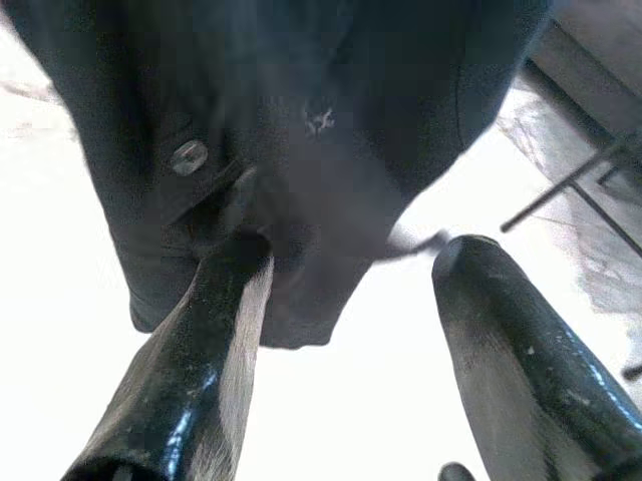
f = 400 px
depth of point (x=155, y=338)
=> 61 millimeters
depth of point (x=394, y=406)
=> 714 millimeters
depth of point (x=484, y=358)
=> 73 millimeters
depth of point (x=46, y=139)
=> 848 millimeters
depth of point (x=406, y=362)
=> 759 millimeters
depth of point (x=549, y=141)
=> 1126 millimeters
